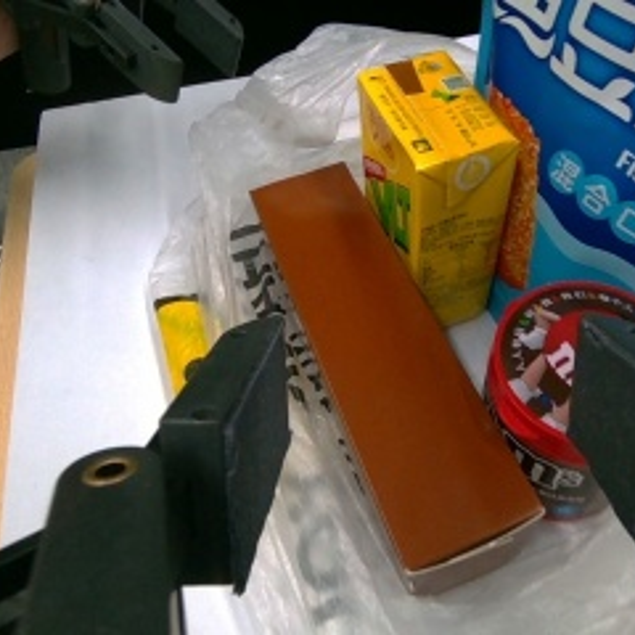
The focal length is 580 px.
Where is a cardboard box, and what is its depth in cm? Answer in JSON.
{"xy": [440, 144], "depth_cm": 20.2}
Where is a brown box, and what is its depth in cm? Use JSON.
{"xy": [456, 504], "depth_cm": 17.9}
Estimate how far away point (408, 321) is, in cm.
22.1
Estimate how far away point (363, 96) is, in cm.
22.8
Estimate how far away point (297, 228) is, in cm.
25.4
